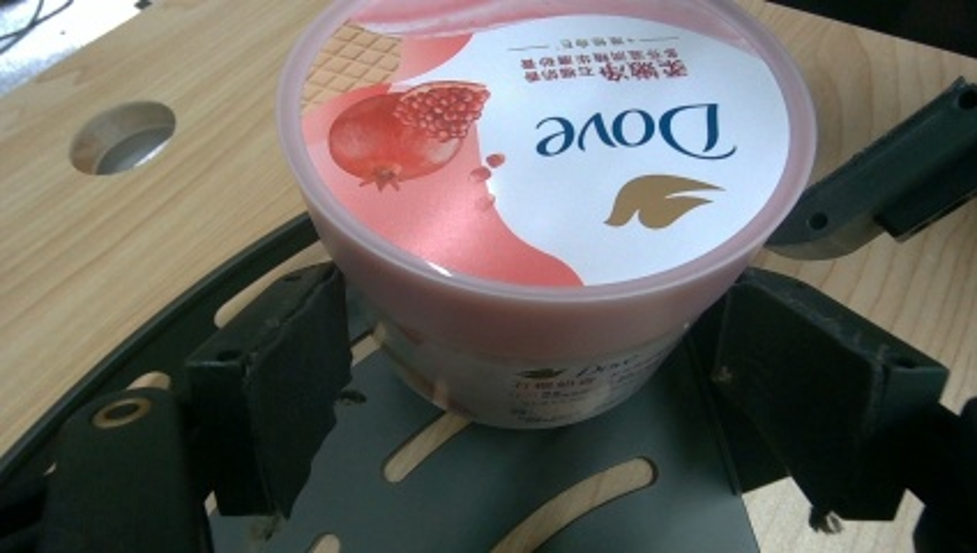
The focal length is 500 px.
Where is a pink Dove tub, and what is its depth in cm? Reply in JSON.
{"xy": [551, 167], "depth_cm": 7.4}
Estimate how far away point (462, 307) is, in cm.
6.8
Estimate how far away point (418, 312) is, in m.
0.075
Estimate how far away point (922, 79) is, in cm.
23.1
